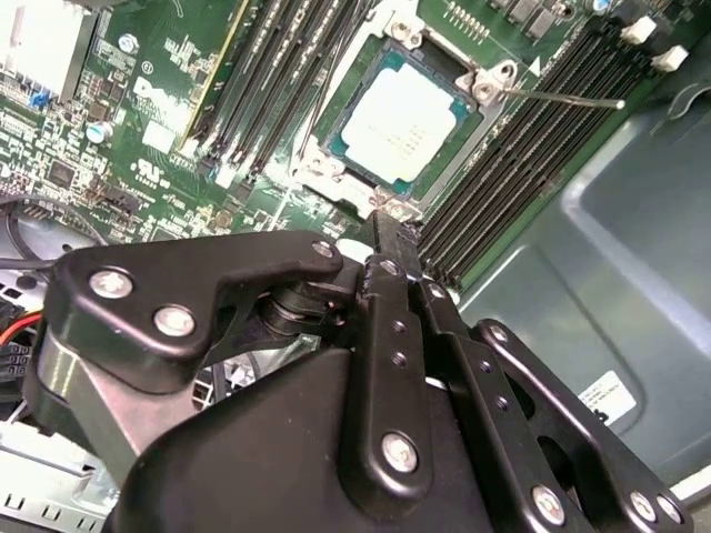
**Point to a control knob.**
Not found

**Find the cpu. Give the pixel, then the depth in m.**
(406, 117), 0.201 m

